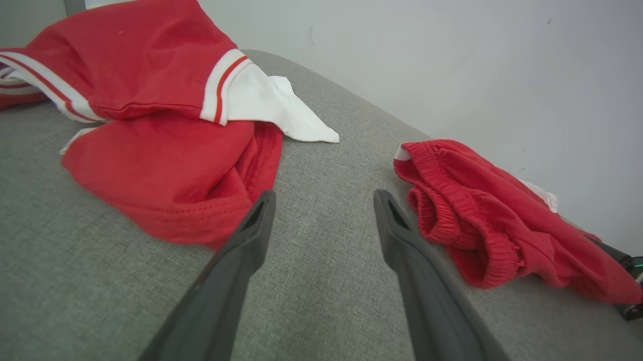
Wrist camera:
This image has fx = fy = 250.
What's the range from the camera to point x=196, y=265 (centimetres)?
Around 12.5 centimetres.

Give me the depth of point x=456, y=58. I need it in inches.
About 18.3 inches from the camera.

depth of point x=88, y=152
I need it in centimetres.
The depth is 12.1 centimetres.

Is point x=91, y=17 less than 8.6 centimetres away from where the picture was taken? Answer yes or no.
No.

